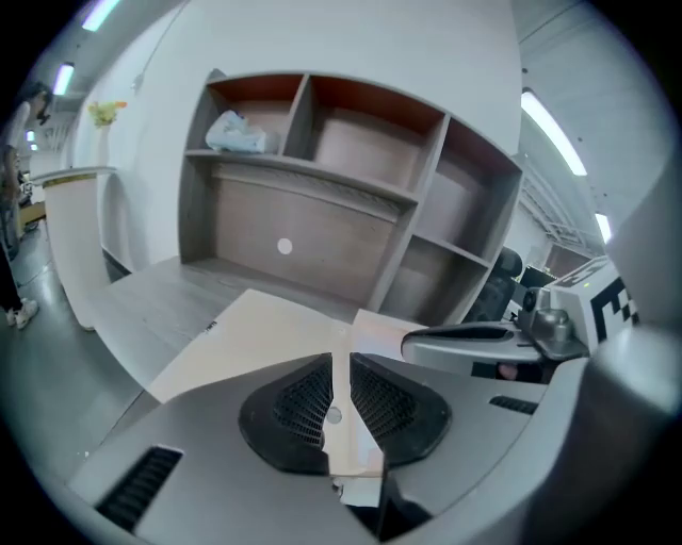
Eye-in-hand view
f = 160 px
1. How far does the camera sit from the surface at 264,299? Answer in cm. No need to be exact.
39
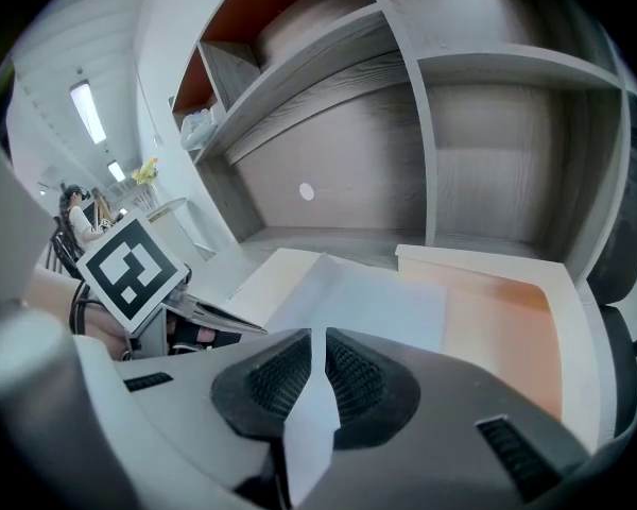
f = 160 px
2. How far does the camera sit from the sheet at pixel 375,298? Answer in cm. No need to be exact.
22
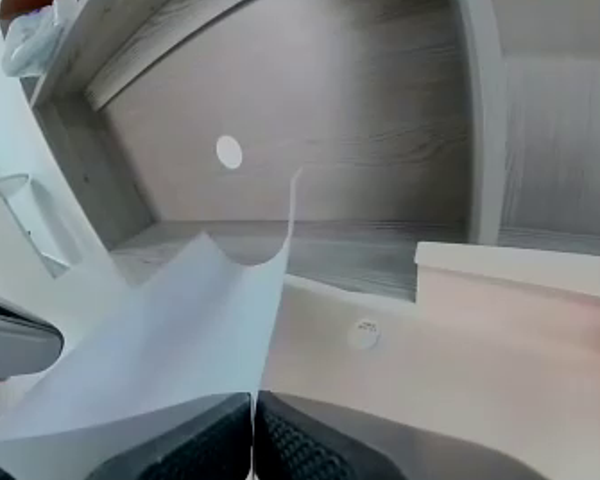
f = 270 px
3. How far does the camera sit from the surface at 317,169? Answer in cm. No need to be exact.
33
